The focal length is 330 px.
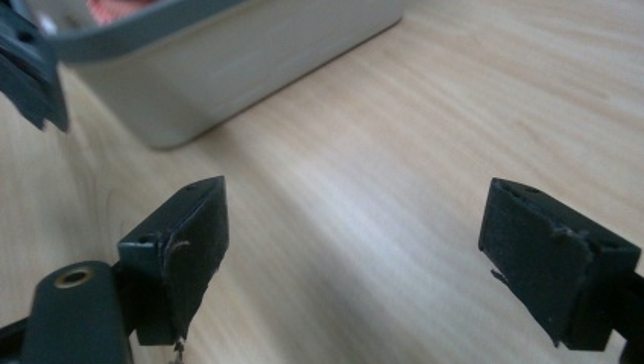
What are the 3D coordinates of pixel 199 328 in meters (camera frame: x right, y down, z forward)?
(-0.057, 0.069, 0.154)

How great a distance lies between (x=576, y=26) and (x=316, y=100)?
0.712ft

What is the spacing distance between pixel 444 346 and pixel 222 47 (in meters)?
0.194

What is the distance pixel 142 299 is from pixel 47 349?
0.064ft

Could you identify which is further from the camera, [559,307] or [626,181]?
[626,181]

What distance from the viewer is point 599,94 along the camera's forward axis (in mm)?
214

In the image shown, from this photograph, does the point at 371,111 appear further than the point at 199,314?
Yes

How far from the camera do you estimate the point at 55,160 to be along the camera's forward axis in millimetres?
231

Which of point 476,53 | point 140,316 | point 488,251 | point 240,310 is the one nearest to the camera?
point 140,316

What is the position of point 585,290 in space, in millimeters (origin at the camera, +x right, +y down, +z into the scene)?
(50, 21, 62)

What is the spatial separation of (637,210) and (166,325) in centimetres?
21.5

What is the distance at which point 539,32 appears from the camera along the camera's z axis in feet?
0.855

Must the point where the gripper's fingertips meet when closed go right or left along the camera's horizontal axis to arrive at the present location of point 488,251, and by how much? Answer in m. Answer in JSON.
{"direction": "right", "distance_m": 0.037}

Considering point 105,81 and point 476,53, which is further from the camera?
point 476,53

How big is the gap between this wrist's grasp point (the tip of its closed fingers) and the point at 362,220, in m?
0.069

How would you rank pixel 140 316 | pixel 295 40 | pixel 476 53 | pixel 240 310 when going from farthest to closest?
pixel 476 53 → pixel 295 40 → pixel 240 310 → pixel 140 316

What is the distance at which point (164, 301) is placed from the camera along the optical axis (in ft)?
0.212

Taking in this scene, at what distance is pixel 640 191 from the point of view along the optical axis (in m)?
0.171

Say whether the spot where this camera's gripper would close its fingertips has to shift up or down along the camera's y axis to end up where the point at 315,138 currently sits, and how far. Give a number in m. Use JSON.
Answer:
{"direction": "up", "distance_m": 0.035}

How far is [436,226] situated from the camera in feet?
0.562

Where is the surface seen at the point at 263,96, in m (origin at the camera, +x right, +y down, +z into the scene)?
(-0.042, -0.062, 0.241)

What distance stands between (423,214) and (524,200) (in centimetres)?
10.0

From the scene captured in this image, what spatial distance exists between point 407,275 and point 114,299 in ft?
0.431

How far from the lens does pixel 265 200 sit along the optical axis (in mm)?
192

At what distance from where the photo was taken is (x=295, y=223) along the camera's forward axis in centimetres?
18.1

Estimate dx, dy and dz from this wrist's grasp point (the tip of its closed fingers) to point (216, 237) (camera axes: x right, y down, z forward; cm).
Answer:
(-3.6, 0.8, -2.7)

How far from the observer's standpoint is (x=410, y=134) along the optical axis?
0.211 meters
